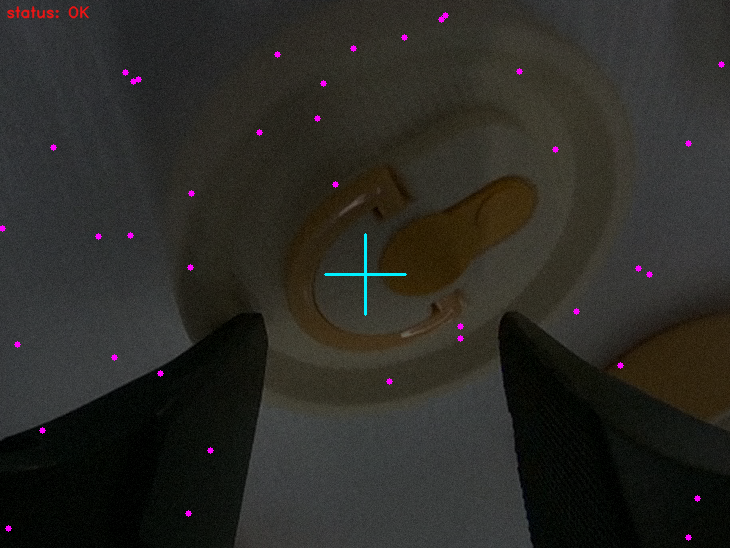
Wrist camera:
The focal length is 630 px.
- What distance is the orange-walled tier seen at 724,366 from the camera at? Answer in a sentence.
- As far as I can tell, the orange-walled tier seen at 724,366 is 22 centimetres from the camera.
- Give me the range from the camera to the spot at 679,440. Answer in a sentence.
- From the viewpoint of this photo, the spot at 679,440 is 7 centimetres away.
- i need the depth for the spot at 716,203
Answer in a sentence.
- The spot at 716,203 has a depth from the camera of 20 centimetres.
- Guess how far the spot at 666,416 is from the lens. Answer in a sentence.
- As far as I can tell, the spot at 666,416 is 9 centimetres from the camera.
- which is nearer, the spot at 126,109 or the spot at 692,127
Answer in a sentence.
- Comparing the spot at 126,109 with the spot at 692,127, the nearer to the camera is the spot at 126,109.
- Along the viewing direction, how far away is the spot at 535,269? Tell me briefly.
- The spot at 535,269 sits 17 centimetres from the camera.
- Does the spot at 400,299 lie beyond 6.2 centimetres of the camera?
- yes
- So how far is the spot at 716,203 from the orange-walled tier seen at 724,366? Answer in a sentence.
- Going straight from the spot at 716,203 to the orange-walled tier seen at 724,366 covers 6 centimetres.
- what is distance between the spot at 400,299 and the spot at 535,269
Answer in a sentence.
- From the spot at 400,299 to the spot at 535,269 it is 4 centimetres.
